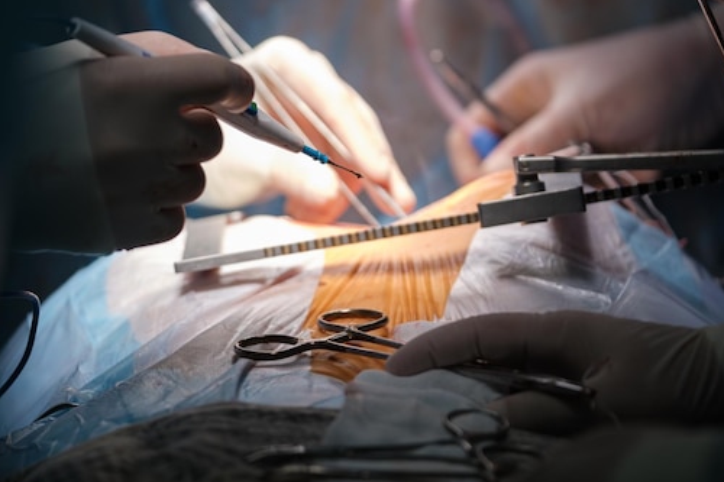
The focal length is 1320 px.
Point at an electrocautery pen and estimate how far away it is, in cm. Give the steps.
Pixel: (235, 119)
Edge pixels: (67, 23), (359, 177)
Span in pixels = sqrt((359 - 67)**2 + (177 - 23)**2) = 330 px
Actual span ~ 14.7 cm
Distance from the camera = focal length * actual span / span in pixels = 1320 * 14.7 / 330 = 58.8 cm
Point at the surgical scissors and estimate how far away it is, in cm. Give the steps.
Pixel: (378, 320)
Edge pixels: (239, 340), (592, 390)
Span in pixels = sqrt((592 - 239)**2 + (390 - 340)**2) = 357 px
Actual span ~ 15.6 cm
Distance from the camera = focal length * actual span / span in pixels = 1320 * 15.6 / 357 = 57.7 cm
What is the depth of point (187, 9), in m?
0.82
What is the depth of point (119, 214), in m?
0.57
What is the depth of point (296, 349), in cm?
57.3
